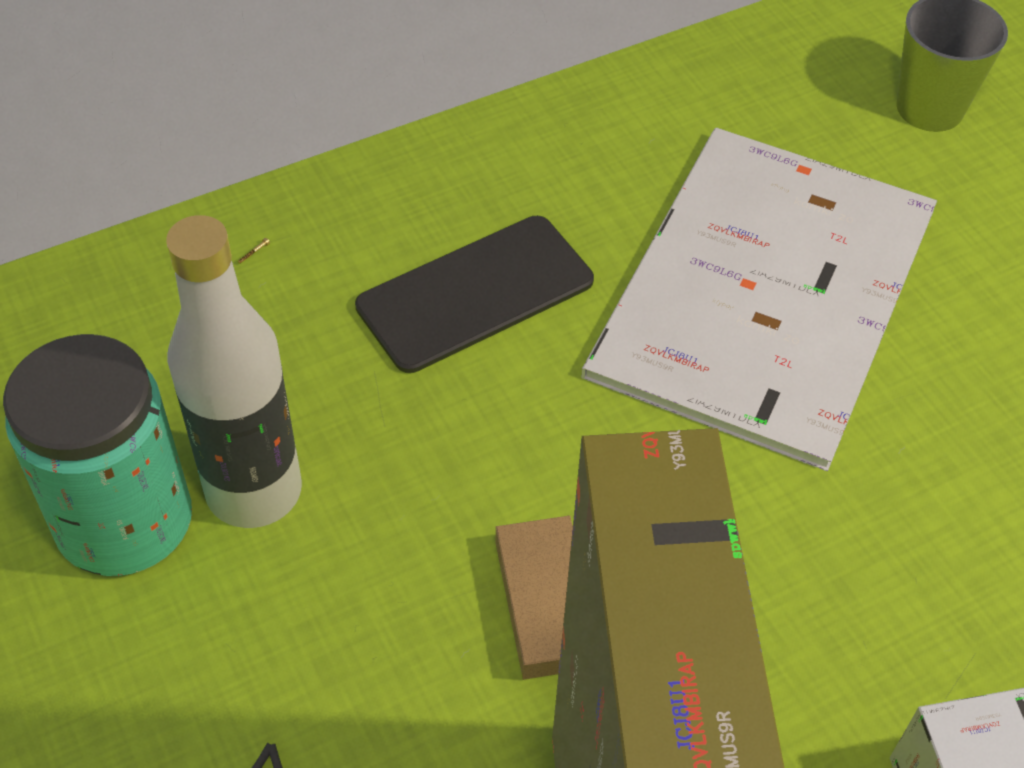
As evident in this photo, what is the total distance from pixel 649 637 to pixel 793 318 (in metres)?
0.501

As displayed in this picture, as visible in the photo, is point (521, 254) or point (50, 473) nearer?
point (50, 473)

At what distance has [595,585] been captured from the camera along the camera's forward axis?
57.4cm

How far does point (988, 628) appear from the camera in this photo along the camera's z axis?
2.893 ft

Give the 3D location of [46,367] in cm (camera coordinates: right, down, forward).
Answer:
(-25.3, -0.9, 81.3)

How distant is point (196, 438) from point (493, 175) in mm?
349

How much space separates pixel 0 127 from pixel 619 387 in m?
1.626

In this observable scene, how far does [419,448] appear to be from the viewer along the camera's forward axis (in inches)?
37.42

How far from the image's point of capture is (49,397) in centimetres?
80.1

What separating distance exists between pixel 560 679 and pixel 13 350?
0.458 metres

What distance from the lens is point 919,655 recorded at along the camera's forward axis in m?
0.871

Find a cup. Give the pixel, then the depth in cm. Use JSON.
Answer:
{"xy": [941, 77], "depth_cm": 107.7}

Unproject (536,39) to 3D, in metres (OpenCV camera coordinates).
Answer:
(0.040, -0.563, 2.443)

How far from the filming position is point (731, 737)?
1.706ft

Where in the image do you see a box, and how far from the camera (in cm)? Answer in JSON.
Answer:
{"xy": [536, 588], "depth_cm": 86.9}

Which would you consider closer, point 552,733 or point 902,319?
point 552,733

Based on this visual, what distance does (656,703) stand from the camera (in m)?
0.527

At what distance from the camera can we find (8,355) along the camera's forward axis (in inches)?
38.91
